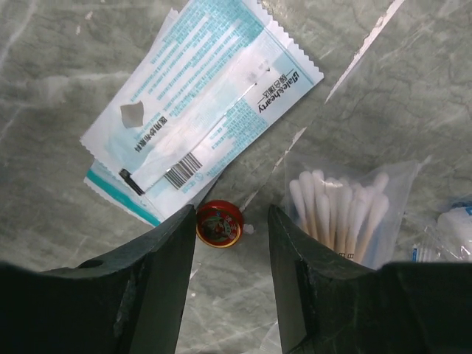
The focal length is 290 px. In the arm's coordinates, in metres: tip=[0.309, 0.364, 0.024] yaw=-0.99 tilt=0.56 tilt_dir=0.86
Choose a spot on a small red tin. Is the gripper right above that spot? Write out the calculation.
Small red tin: at (219, 223)
Where the gripper would land: (231, 211)
Gap right in the image ≈ -0.005 m
Gap up in the image ≈ -0.005 m
Image right, in the arm's axes = (cos(yaw), sin(yaw)) = (cos(-0.99), sin(-0.99)) = (0.549, -0.836)
Image up, in the arm's axes = (-sin(yaw), cos(yaw)) = (0.836, 0.549)
Move = gap right × image right + gap up × image up = -0.005 × (0.549, -0.836) + (-0.005) × (0.836, 0.549) = (-0.007, 0.001) m
Goal = tip + move = (0.309, 0.364) + (-0.007, 0.001) = (0.302, 0.365) m
Distance to move = √((-0.007)² + 0.001²) = 0.007 m
Lined up (within 0.02 m)? 0.007 < 0.02, so yes
